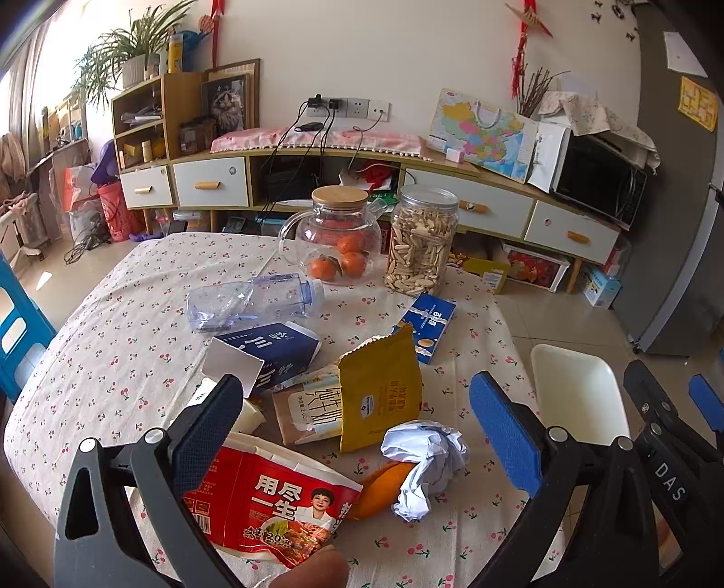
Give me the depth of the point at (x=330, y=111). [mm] 912
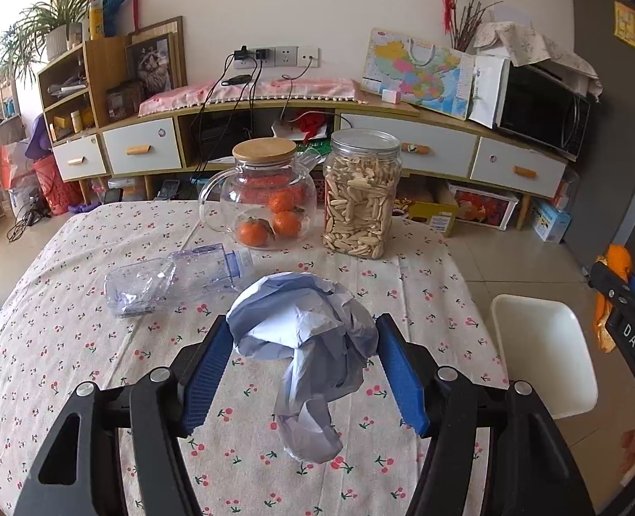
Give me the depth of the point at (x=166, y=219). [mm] 416
